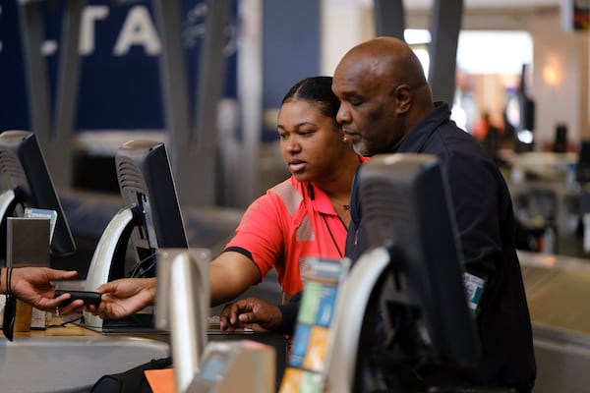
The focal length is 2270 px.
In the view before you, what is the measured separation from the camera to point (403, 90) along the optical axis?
481 cm

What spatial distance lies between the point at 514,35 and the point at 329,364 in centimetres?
4811

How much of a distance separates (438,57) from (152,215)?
17.8 feet

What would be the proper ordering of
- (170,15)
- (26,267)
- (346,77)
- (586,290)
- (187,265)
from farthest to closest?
1. (170,15)
2. (586,290)
3. (26,267)
4. (346,77)
5. (187,265)

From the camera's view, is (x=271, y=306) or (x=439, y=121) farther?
(x=271, y=306)

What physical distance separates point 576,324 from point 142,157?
3.85 m

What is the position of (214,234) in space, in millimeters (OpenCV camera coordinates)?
(-608, 287, 17219)

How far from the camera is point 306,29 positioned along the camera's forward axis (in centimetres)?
2791

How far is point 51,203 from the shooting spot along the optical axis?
7.29 m

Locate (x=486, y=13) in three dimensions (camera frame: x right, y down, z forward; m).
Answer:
(3.77, -3.61, 44.72)

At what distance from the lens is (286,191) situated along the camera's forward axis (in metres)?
6.30

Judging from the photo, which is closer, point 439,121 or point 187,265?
point 187,265

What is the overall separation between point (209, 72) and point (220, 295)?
13.5 m

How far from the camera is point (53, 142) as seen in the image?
27.9 meters

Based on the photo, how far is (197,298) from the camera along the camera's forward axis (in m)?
4.10

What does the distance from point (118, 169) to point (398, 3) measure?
528 centimetres

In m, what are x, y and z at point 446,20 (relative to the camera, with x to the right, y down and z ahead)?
(0.75, -0.87, 11.19)

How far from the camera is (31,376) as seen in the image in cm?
587

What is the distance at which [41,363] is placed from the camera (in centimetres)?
589

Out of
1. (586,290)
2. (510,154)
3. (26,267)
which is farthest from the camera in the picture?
(510,154)

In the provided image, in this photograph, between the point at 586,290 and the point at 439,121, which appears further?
the point at 586,290

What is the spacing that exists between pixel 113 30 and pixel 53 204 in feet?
78.7

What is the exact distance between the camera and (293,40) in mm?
27875
